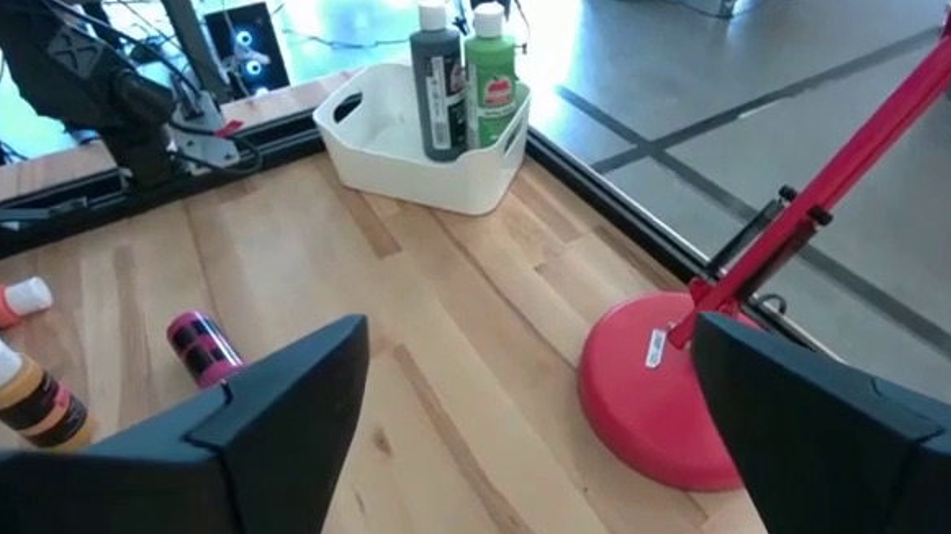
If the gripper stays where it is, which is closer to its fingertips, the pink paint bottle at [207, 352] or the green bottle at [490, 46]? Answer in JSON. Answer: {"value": "pink paint bottle"}
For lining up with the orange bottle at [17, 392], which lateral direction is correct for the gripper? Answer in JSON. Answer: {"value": "left"}
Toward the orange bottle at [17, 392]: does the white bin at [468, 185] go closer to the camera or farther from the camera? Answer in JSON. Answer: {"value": "closer"}
